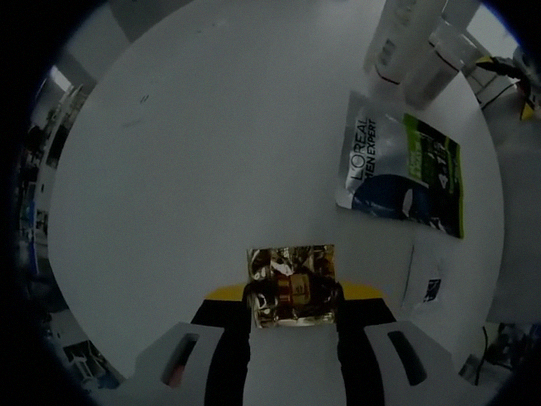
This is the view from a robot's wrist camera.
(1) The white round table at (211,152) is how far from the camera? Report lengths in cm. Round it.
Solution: The camera sees the white round table at (211,152) at a depth of 14 centimetres.
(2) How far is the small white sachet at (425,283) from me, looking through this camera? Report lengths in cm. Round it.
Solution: Along the camera's viewing axis, the small white sachet at (425,283) is 12 centimetres out.
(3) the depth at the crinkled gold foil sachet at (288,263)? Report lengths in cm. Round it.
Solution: From the lens, the crinkled gold foil sachet at (288,263) is about 12 centimetres away.
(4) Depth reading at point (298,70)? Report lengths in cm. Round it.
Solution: Relative to the camera, point (298,70) sits at a depth of 16 centimetres.
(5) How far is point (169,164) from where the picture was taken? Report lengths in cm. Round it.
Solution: Point (169,164) is at a depth of 14 centimetres.
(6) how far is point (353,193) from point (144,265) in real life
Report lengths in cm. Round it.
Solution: Point (144,265) and point (353,193) are 20 centimetres apart.
